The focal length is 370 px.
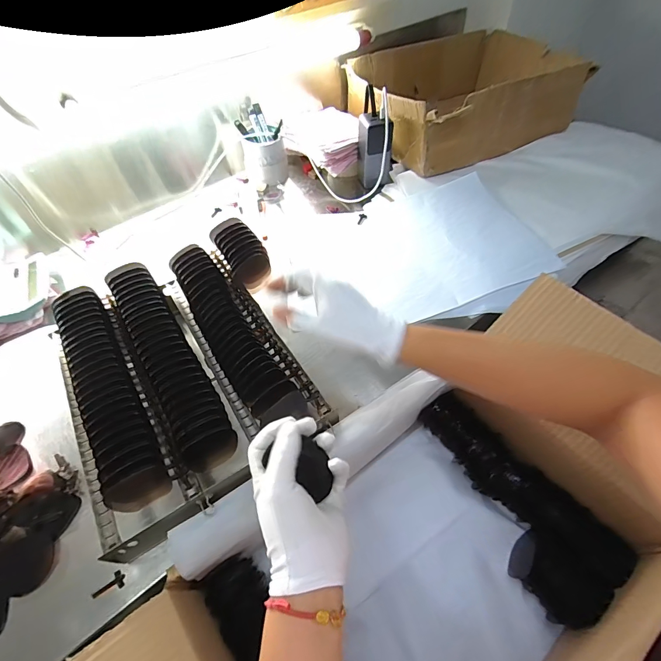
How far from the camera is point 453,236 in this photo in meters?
0.636

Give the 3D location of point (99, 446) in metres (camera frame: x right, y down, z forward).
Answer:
(-0.218, 0.110, 0.346)

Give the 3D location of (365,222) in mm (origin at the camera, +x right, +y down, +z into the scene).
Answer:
(66, -204, 692)

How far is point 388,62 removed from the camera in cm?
85.7

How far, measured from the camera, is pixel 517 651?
388mm

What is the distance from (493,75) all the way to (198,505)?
1.169m

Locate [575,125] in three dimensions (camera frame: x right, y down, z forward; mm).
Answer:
(551, -462, 825)

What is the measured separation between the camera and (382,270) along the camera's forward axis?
2.055 ft

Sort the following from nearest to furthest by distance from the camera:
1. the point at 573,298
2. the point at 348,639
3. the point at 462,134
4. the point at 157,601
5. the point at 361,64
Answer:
1. the point at 157,601
2. the point at 348,639
3. the point at 573,298
4. the point at 462,134
5. the point at 361,64

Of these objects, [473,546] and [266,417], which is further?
[473,546]

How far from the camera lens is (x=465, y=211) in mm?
663

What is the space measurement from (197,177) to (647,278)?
3.270 feet

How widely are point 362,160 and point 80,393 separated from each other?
24.59 inches

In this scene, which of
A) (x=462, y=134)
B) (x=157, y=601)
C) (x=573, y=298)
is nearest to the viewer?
(x=157, y=601)

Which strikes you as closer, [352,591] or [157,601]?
[157,601]

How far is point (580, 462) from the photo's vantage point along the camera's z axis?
40.5cm

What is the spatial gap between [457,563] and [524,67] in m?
1.079

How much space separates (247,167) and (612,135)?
0.804 m

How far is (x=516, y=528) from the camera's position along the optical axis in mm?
451

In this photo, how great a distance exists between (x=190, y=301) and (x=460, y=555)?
1.503ft

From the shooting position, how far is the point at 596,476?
0.396m

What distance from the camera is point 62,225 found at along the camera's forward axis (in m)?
0.760

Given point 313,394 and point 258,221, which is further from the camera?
point 258,221
